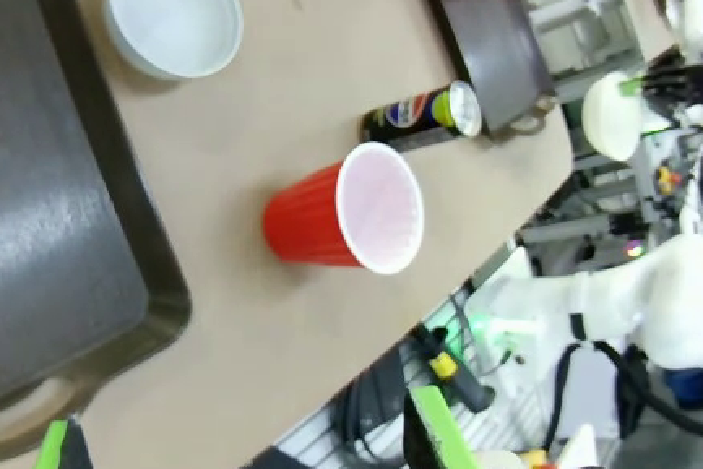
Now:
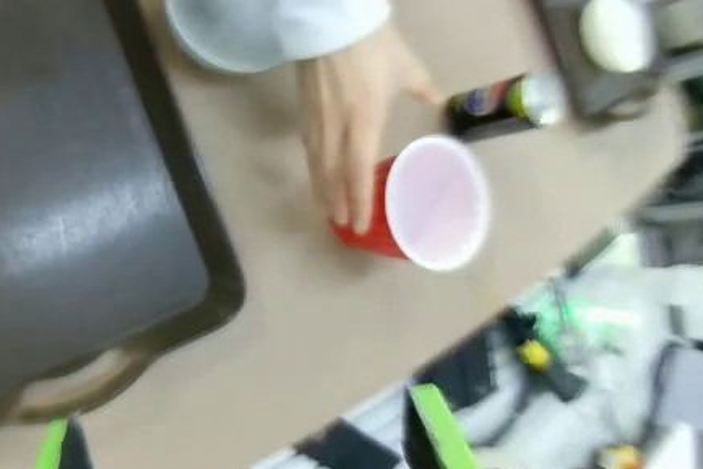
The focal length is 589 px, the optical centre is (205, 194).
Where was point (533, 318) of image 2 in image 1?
[443, 332]
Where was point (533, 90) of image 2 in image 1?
[457, 101]
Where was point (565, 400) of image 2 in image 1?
[474, 410]
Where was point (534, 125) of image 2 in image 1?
[457, 135]
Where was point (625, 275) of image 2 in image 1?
[521, 286]
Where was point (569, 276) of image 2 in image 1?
[467, 292]
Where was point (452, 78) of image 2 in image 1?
[366, 95]
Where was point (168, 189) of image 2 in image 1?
[104, 200]
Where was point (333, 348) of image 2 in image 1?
[275, 363]
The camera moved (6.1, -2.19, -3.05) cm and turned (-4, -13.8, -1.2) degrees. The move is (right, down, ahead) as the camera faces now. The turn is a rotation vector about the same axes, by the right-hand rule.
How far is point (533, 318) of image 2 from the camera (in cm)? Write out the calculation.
Same point in image 1: (443, 332)
Lens distortion: too large to triangulate
Depth: about 73.5 cm
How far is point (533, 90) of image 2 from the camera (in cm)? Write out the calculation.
Same point in image 1: (457, 101)
Lens distortion: too large to triangulate
Depth: about 44.2 cm
